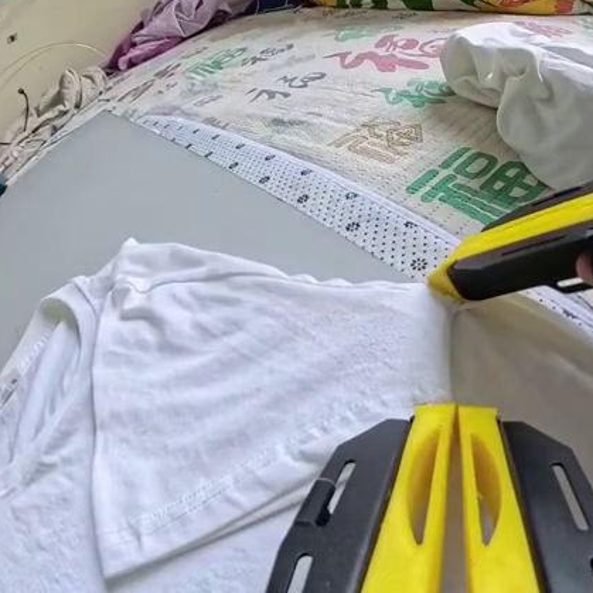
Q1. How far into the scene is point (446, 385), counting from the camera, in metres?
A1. 0.182 m

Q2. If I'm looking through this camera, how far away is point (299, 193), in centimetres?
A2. 35.1 cm

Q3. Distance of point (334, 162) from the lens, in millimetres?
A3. 377 mm

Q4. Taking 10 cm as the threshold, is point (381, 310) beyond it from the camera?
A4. yes

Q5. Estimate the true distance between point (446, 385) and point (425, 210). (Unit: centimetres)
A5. 15.9 cm

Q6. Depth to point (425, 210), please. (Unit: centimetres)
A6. 29.4 cm

